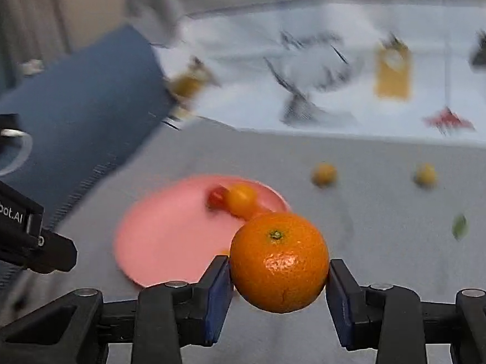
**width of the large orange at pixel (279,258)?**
It measures about 3.1 centimetres.

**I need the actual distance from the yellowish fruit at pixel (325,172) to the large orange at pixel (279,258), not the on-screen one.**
It's about 41.5 centimetres.

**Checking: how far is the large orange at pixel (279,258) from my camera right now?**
12.3 centimetres.

